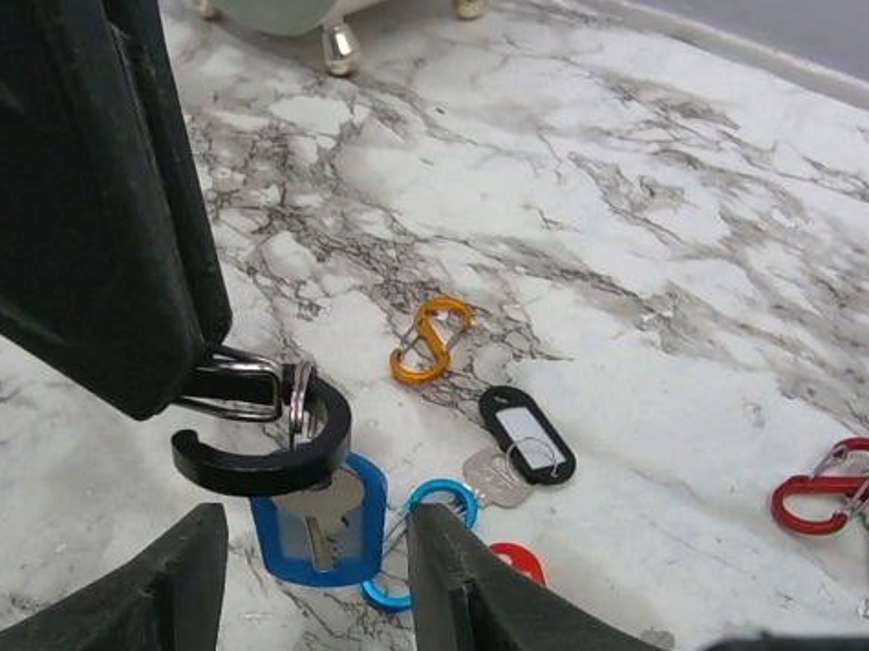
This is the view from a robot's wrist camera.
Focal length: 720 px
- In a left-right mirrored copy of the photo, which side of the red carabiner at (x=860, y=487) is the black tag at (x=522, y=430) on, right or left? Answer in JSON.
- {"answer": "right"}
- With a barrier placed midway between the red carabiner at (x=860, y=487) and the black tag at (x=522, y=430), which side of it in the image, left or right, would the arm reach to grab the black tag at (x=522, y=430)? Answer in JSON.
- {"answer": "left"}
- If the photo is cropped starting at the lower edge, would the red carabiner at (x=860, y=487) be removed before the orange carabiner at (x=441, y=304)? Answer in JSON.
- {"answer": "yes"}
- If this image is rotated 90 degrees clockwise, would the orange carabiner at (x=441, y=304) end up below or above the gripper? Answer in JSON.
- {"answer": "below"}
- If the gripper closed right now aiming at the orange carabiner at (x=441, y=304), on which side of the orange carabiner at (x=441, y=304), from the camera's view, would the gripper close, left or right? Answer in JSON.
- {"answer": "left"}
